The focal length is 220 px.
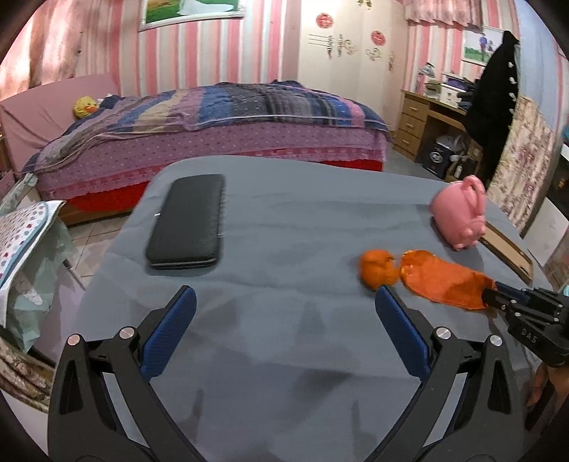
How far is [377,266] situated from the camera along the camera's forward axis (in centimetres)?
18.4

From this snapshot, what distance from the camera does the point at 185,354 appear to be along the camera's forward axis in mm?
131

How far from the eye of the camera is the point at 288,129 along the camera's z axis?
963mm

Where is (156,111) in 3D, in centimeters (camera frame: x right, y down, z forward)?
(-63.6, -57.0, 85.0)

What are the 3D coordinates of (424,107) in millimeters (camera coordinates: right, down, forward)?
(1418, -1208, 1648)

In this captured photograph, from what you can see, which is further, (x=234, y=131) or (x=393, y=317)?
(x=234, y=131)

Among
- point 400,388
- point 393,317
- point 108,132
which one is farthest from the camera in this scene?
point 108,132

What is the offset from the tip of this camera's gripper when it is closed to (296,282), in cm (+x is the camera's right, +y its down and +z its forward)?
(1.2, 1.5, 6.1)

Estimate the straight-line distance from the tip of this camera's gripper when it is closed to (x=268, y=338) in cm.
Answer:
5.4

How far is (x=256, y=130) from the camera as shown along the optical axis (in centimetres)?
92.6

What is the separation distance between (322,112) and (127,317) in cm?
109.5

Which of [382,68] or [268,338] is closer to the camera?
[268,338]

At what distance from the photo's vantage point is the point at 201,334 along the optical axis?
0.480ft

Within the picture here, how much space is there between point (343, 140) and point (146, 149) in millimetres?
973

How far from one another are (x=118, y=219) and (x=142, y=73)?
85.48 inches

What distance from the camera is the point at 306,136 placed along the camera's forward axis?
39.63 inches

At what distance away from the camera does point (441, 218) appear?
0.244 m

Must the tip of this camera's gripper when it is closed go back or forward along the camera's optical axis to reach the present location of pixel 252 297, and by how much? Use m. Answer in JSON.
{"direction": "forward", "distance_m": 0.046}

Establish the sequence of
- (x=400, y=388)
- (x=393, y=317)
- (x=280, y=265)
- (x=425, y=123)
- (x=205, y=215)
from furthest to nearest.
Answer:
1. (x=425, y=123)
2. (x=205, y=215)
3. (x=280, y=265)
4. (x=400, y=388)
5. (x=393, y=317)

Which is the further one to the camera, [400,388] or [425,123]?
[425,123]

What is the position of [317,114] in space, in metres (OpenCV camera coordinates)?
(0.160, -0.540, 0.963)

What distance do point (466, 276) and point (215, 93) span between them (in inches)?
58.70

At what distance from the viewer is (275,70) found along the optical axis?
2.349 m

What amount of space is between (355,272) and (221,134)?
2.925 ft

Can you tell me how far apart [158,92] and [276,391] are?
306.8 cm

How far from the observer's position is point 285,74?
7.564 feet

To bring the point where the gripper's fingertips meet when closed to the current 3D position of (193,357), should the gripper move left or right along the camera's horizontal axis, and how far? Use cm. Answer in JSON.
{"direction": "left", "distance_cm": 6.6}
